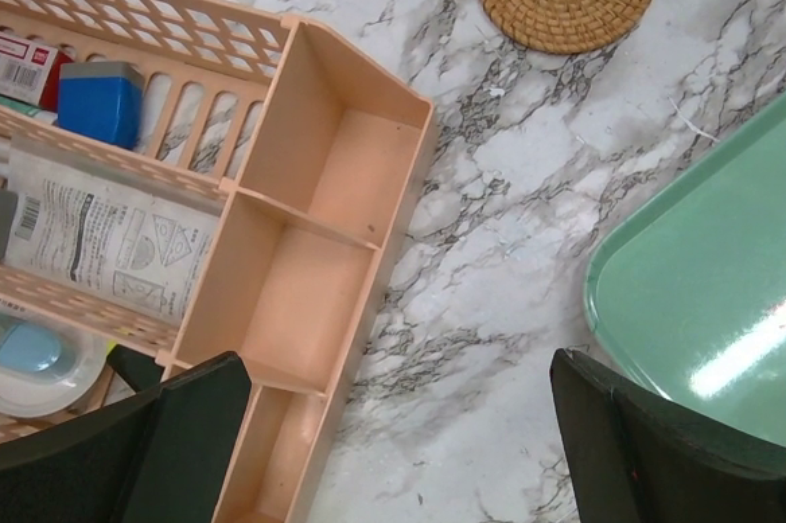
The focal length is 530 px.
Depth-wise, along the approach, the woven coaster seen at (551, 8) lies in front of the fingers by 25 cm.
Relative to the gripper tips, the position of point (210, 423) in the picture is lower.
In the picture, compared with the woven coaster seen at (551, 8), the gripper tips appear lower.
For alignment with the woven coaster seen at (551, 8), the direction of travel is right.
